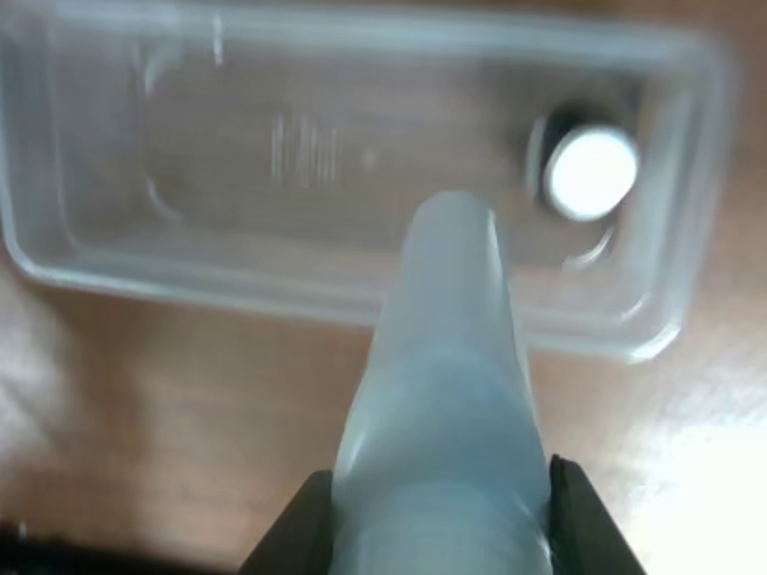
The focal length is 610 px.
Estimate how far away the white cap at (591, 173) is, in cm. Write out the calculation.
Physical size ≈ 3.5 cm
Opposite edges: (591, 127), (591, 220)
Size in pixels = 220 − 127 = 93 px
Distance = focal length × physical size ÷ size in pixels = 610 × 3.5 ÷ 93 = 23.0 cm
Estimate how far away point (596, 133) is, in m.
0.227
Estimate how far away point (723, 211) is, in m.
0.334
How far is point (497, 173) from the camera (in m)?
0.347
